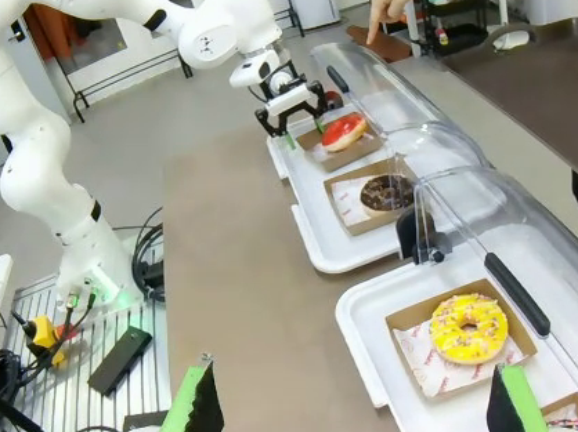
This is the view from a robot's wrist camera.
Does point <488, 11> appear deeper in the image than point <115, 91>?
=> no
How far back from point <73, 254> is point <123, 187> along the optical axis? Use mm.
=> 1911
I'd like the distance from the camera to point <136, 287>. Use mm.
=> 1034
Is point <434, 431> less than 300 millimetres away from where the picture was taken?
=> no
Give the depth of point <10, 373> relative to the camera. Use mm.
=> 916
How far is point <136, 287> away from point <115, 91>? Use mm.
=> 3708
